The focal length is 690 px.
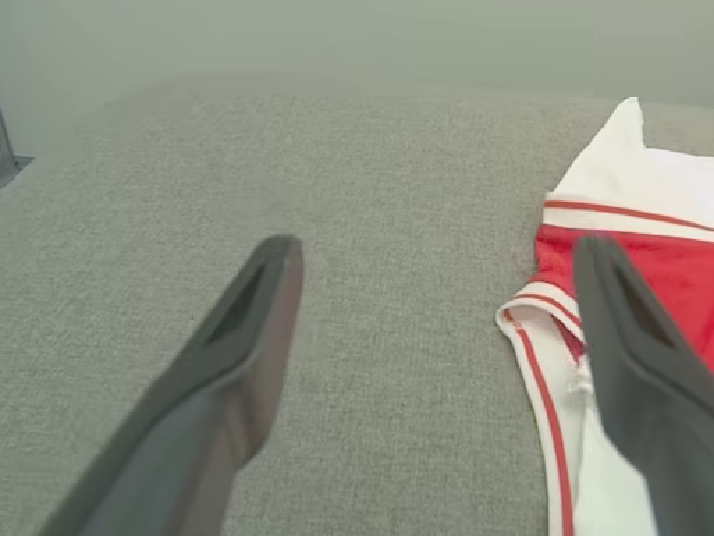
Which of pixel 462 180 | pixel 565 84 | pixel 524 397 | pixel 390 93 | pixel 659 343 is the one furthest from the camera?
pixel 565 84

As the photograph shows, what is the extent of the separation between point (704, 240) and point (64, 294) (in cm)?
30.0

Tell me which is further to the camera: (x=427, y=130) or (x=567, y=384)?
(x=427, y=130)

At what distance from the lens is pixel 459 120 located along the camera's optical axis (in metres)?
0.455

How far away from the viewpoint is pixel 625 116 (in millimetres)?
376

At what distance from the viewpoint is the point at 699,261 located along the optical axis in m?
0.306

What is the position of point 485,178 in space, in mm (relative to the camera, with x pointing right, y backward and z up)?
(74, -385, 52)

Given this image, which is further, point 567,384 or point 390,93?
point 390,93

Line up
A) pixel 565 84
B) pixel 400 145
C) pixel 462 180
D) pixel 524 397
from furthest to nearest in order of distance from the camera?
pixel 565 84 > pixel 400 145 > pixel 462 180 > pixel 524 397

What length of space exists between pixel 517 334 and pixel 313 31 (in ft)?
2.054

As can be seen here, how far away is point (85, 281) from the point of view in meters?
0.323

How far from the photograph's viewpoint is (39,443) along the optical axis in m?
0.257

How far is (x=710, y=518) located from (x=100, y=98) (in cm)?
95.5

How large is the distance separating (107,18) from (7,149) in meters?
0.254

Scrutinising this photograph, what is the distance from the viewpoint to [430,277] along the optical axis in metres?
0.317

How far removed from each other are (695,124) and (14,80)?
84.0cm

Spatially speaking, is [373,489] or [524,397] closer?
[373,489]

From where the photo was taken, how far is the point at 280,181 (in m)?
0.384

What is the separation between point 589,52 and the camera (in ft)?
2.529

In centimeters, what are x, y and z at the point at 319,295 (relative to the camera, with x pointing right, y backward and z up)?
(-1.6, -30.9, -1.2)

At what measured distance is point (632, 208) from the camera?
320mm

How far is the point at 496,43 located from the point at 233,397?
778mm

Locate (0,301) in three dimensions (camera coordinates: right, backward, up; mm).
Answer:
(-159, -316, -14)
